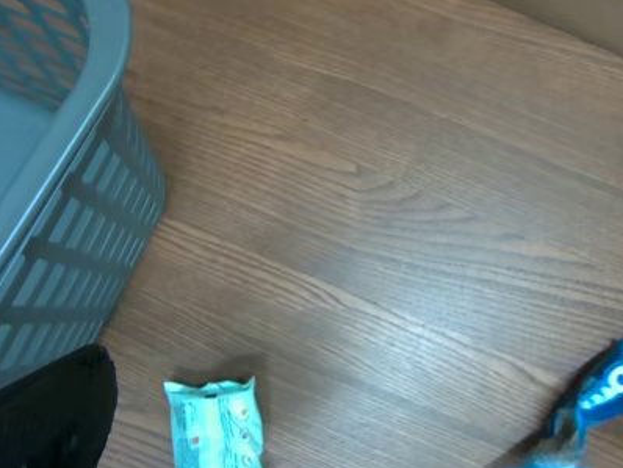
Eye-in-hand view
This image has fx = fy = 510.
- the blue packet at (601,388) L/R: right
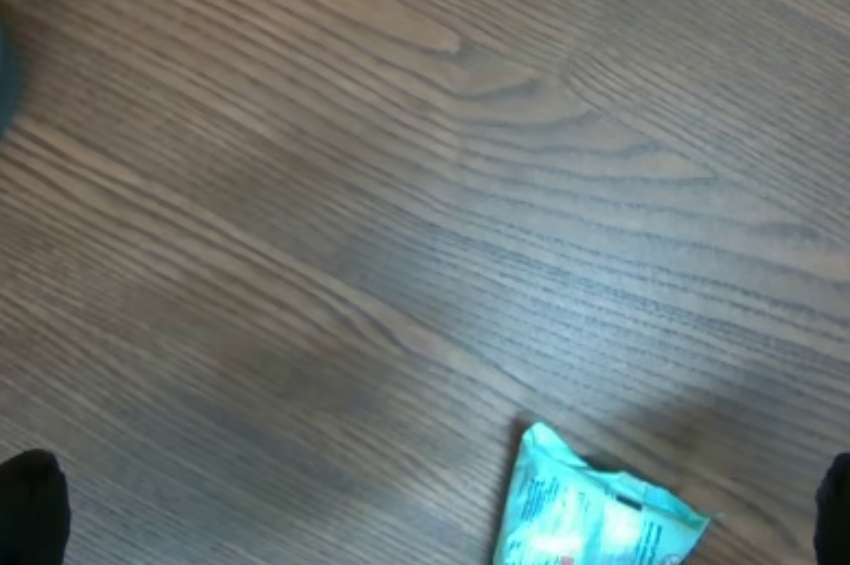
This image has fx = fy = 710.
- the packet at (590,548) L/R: right
